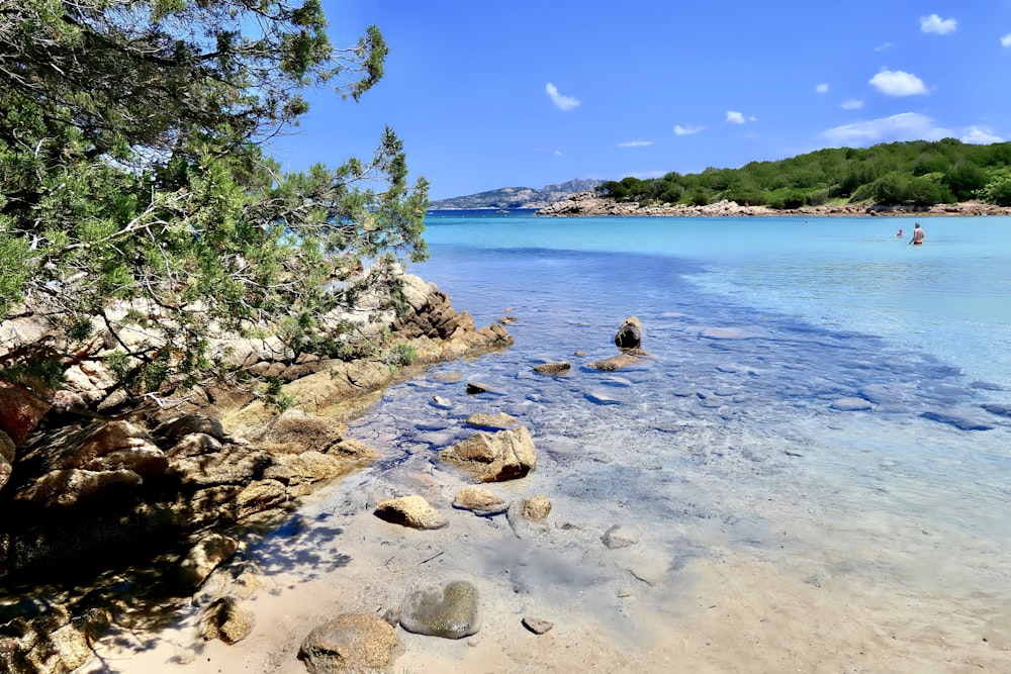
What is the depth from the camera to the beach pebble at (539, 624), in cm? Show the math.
Opposite edges: (521, 619), (552, 628)
Physical span parallel to the image plane ≈ 27.3 cm
Apparent span = sqrt((552 - 521)^2 + (628 - 619)^2) = 32 px
Focal length ≈ 600 px
Distance = focal length * physical span / apparent span = 600 * 27.3 / 32 = 511.9 cm
